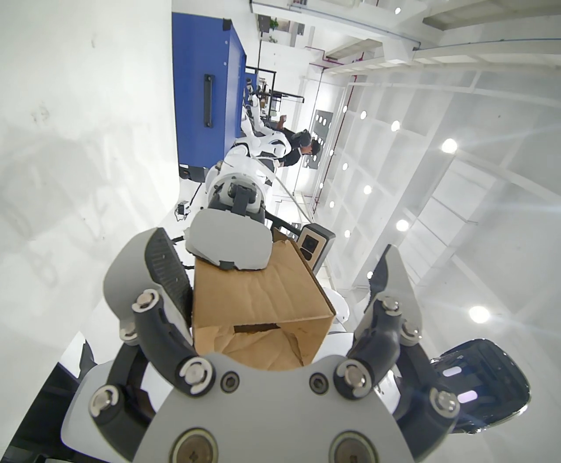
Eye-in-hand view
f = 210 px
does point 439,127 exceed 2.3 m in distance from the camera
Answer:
Yes
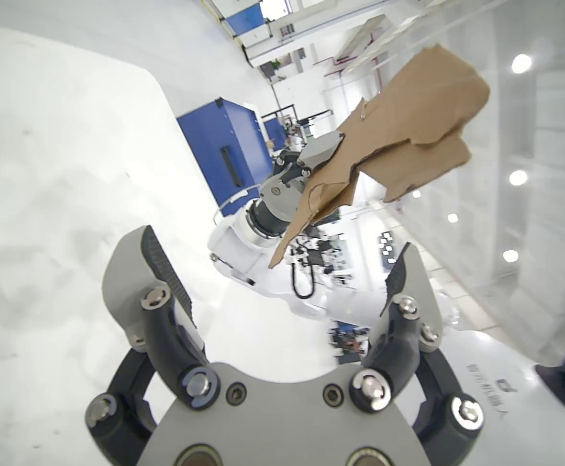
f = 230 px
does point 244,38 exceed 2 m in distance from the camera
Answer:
Yes
